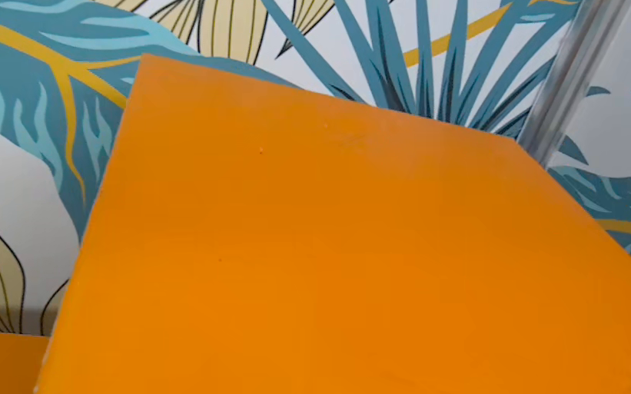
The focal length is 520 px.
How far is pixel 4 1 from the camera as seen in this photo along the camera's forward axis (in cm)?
38.2

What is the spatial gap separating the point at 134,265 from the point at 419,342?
3.54 inches

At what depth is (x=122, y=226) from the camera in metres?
0.161

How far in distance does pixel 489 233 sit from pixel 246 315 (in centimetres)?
13.1

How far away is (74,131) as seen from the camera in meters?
0.445

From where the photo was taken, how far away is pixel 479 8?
0.582 metres

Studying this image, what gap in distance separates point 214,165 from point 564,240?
16.3 cm

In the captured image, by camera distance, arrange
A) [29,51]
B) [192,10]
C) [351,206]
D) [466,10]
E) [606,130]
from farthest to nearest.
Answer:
[606,130]
[466,10]
[192,10]
[29,51]
[351,206]

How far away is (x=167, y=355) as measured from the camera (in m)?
0.124

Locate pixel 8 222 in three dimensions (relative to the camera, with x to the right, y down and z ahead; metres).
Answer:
(-0.287, 0.021, 0.450)

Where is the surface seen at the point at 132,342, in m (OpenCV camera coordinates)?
(-0.047, 0.035, 0.124)

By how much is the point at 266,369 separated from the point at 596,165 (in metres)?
0.605

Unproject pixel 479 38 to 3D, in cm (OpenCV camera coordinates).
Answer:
(16.2, -14.5, 59.8)

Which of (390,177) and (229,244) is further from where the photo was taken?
(390,177)

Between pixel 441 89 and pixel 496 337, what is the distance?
463mm

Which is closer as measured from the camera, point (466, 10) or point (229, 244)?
point (229, 244)

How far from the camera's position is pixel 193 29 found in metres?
0.459

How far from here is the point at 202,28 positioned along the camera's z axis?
1.513 feet

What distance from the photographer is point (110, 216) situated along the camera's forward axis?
16.4 centimetres

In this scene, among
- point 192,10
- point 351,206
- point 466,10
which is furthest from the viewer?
point 466,10

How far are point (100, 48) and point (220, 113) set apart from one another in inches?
9.02

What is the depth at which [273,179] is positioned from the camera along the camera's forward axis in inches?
8.52
